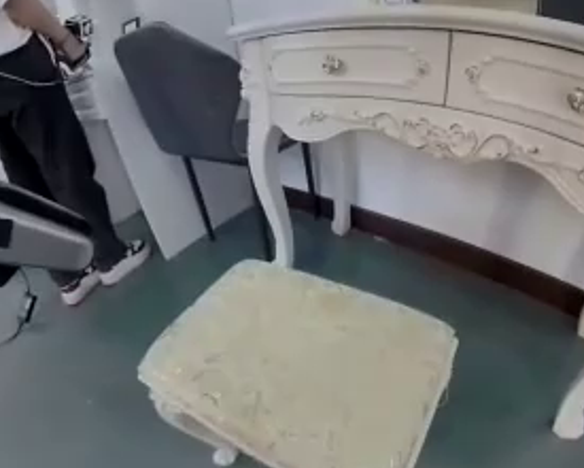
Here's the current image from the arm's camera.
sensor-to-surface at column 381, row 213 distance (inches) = 47.2
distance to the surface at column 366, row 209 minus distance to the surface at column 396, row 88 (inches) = 27.3
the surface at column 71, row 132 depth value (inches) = 39.4
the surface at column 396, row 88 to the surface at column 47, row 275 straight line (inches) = 66.2
